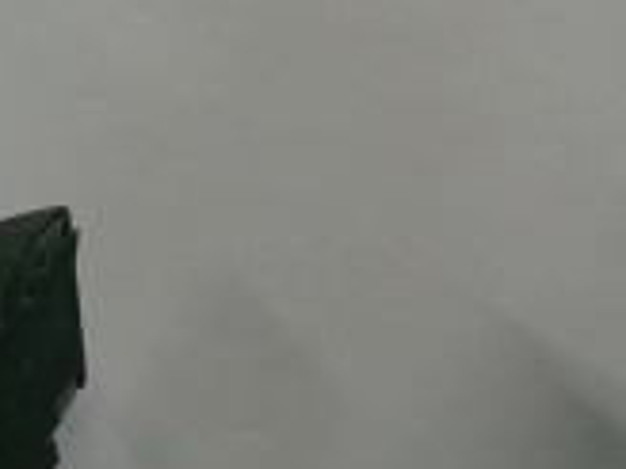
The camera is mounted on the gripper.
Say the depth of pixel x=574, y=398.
Approximately 4.8 inches.
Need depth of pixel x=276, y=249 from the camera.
Approximately 5.1 inches.
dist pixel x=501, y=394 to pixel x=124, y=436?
Approximately 2.1 inches.
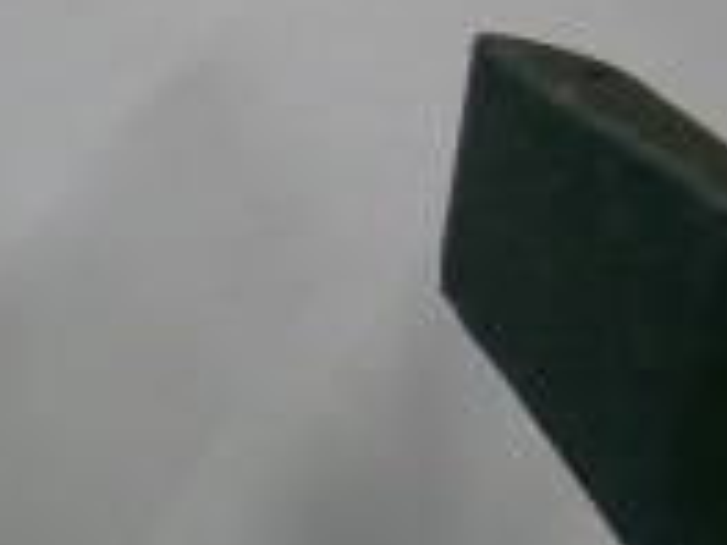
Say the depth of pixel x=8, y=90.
Approximately 5.0 inches.
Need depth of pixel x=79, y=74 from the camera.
Approximately 5.2 inches.
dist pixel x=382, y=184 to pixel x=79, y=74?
Approximately 1.4 inches.
